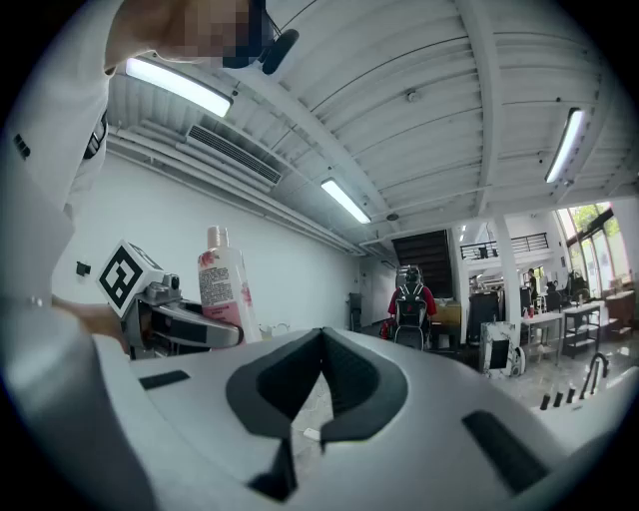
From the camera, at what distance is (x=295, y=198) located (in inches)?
107.18

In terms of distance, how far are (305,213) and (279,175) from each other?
1.305 metres

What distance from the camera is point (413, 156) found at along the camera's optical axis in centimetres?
157.5

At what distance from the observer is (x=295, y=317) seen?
282.2cm

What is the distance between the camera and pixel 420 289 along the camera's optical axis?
5.807 feet

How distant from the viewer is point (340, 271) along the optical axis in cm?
424.5

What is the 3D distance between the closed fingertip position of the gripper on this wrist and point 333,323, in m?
3.999

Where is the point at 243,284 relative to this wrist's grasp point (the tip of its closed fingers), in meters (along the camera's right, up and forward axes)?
(-0.096, 0.015, 0.075)

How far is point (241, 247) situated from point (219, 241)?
7.867 feet

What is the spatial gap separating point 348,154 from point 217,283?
2098 millimetres

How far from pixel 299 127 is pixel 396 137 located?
1149mm

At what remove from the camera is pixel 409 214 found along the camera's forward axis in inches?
112.73

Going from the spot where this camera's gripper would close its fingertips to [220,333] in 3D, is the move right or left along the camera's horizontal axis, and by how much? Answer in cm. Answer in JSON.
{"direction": "left", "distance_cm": 9.8}

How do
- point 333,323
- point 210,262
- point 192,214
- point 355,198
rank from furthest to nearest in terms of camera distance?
point 333,323 → point 355,198 → point 192,214 → point 210,262

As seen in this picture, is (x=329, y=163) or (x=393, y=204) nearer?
(x=329, y=163)

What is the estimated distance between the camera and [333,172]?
205.8 centimetres

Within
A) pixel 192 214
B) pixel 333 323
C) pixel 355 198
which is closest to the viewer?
pixel 192 214

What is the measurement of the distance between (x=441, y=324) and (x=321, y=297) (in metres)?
2.542

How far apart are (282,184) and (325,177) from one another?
2.543 feet

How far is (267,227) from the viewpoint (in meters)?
2.693

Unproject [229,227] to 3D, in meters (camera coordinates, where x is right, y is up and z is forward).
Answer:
(-1.490, 0.464, 2.164)

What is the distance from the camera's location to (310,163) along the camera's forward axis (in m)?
1.927

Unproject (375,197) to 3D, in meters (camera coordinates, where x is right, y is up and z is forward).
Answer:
(0.888, 0.963, 2.280)

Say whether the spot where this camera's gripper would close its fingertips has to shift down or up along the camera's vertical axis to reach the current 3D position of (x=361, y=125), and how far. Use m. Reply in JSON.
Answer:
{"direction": "up", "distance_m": 1.504}

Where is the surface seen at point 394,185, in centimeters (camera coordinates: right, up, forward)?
(118.3, 114.5, 214.9)
